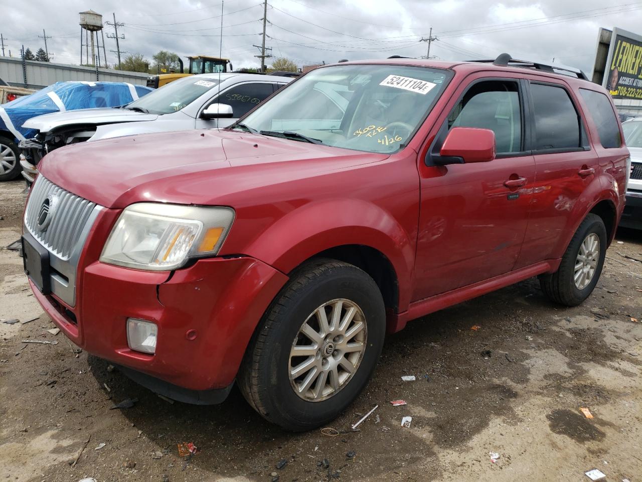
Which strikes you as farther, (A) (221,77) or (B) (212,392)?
(A) (221,77)

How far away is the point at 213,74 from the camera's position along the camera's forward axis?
24.7ft

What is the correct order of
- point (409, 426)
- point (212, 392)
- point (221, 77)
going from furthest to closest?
point (221, 77), point (409, 426), point (212, 392)

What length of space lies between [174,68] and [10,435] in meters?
22.2

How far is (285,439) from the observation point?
244 cm

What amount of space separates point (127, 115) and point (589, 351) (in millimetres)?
5659

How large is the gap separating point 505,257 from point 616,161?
5.53ft

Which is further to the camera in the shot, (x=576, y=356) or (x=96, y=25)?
(x=96, y=25)

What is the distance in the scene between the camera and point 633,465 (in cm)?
243

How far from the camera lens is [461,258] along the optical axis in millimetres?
3035

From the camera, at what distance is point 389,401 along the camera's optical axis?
2.82 m

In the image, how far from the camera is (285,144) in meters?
2.86

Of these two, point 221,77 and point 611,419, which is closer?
point 611,419

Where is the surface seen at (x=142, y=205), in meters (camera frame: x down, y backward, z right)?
(-0.14, -1.97, -0.70)

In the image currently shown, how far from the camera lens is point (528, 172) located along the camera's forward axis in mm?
3322

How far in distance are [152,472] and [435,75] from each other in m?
2.60

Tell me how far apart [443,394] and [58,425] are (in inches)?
80.2

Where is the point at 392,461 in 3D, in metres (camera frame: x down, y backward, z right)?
(1.01, -2.32, 0.33)

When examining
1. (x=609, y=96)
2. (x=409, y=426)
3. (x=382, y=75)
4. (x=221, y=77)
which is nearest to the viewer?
(x=409, y=426)

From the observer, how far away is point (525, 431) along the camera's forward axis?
2629 millimetres

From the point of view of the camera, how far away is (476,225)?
3016 mm

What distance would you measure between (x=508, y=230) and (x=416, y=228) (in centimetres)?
93

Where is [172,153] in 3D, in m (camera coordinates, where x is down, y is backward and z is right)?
(-0.43, -2.49, -0.73)
